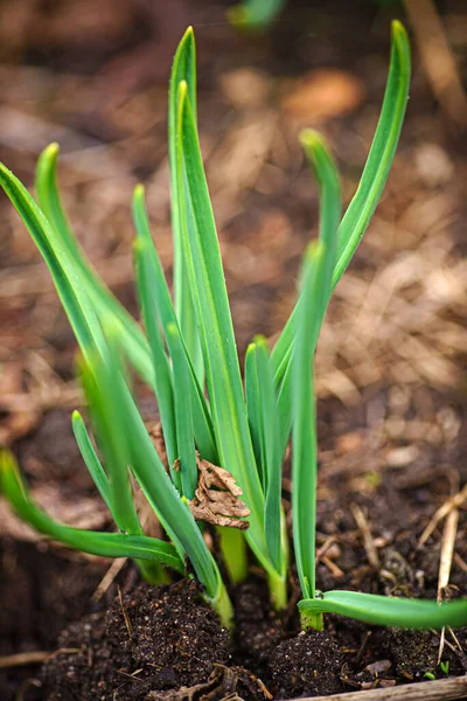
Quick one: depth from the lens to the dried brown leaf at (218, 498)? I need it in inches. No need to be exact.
11 in.
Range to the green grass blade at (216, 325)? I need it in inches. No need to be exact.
11 in.
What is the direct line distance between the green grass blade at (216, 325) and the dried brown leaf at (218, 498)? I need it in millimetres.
51 mm.
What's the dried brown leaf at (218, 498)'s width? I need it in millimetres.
15 mm.
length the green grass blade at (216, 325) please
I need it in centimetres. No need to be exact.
14 cm.
